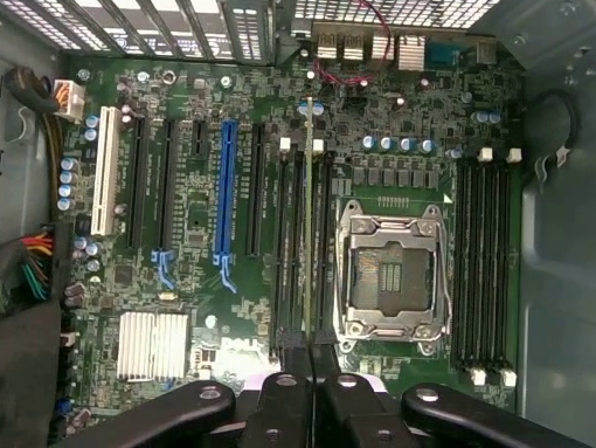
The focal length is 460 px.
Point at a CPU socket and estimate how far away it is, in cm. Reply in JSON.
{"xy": [390, 283], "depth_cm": 31.3}
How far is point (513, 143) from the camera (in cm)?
32.4
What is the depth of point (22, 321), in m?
0.245
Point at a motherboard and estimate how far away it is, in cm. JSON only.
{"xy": [250, 205], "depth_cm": 31.5}
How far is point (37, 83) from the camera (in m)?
0.275
